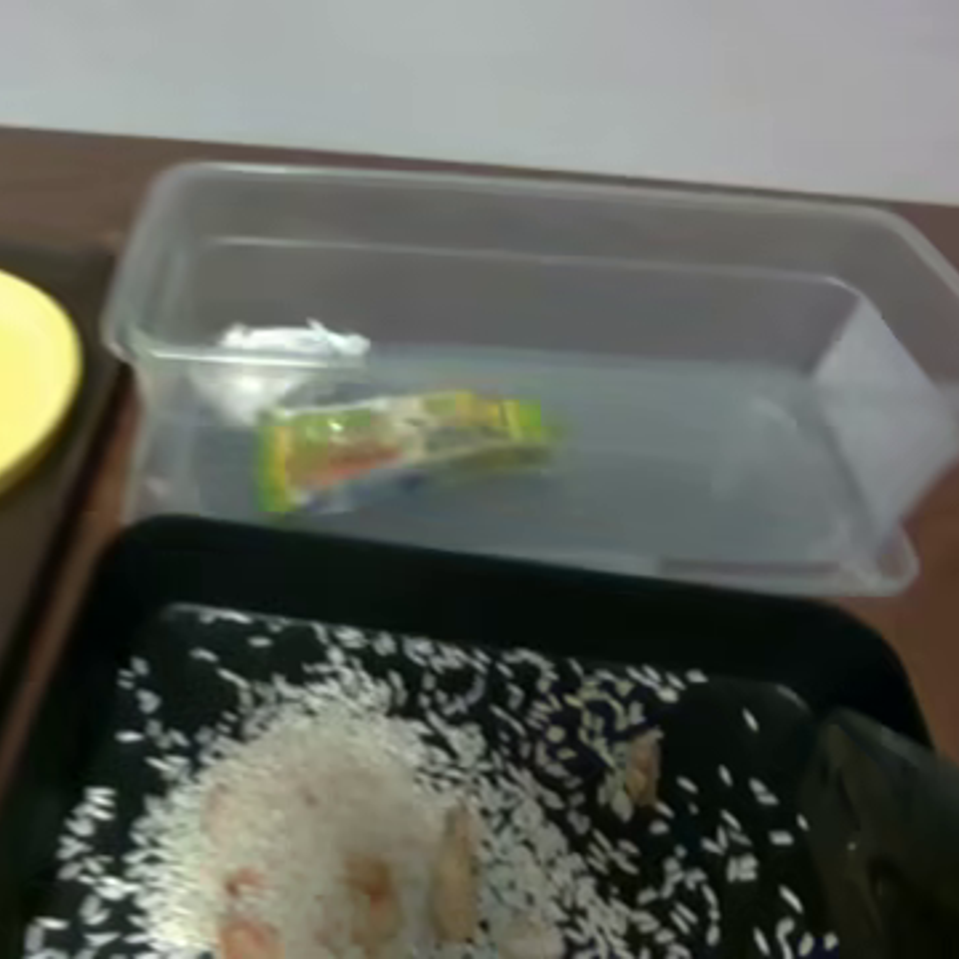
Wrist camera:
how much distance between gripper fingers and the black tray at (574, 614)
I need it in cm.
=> 22.1 centimetres
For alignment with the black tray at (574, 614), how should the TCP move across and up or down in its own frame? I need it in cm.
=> right 7.3 centimetres and down 9.9 centimetres
